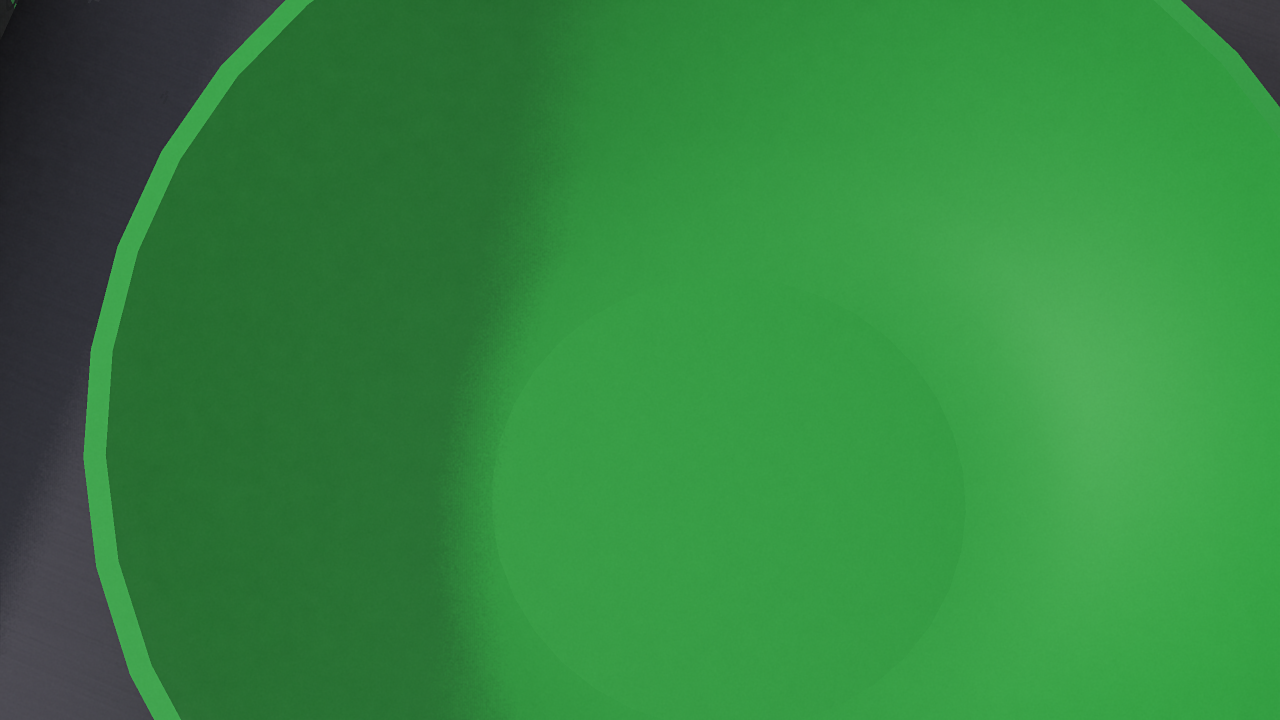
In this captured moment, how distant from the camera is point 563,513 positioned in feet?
1.206

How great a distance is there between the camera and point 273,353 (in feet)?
1.174

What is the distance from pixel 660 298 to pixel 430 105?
0.048m

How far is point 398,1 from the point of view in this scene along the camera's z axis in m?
0.359

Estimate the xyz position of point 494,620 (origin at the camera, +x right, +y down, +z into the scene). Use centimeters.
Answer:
(-2.2, 3.9, 36.1)

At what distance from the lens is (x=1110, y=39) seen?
35.8 cm

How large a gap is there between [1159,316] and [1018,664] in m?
0.057

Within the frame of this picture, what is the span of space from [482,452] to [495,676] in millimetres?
36

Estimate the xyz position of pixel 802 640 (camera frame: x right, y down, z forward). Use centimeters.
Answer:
(2.4, 4.2, 36.1)

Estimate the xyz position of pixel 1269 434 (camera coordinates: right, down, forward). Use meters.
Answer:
(0.091, 0.011, 0.345)

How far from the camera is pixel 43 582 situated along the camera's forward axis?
1.206 feet

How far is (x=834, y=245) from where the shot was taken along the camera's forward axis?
0.383 metres

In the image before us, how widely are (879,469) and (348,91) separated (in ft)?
0.328

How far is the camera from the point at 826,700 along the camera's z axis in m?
0.357

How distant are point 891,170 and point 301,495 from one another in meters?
0.106

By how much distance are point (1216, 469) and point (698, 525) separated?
0.256 ft

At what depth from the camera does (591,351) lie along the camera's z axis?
1.238ft

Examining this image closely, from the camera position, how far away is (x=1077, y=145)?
36.7 cm
